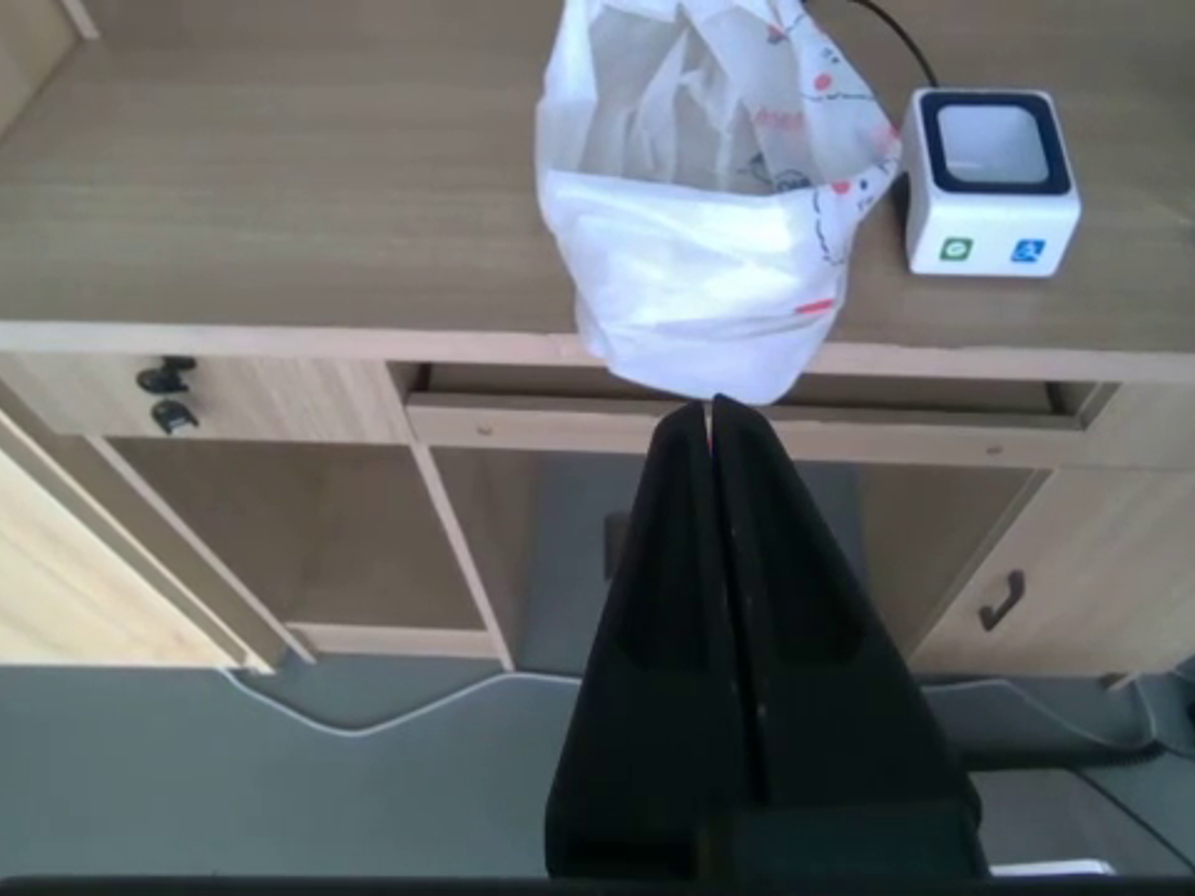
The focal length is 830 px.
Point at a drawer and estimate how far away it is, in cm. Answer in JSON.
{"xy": [260, 399], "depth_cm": 61.5}
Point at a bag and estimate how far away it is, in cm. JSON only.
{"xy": [718, 138], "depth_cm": 63.1}
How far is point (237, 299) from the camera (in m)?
0.543
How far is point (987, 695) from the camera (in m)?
1.116
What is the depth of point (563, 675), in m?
1.147
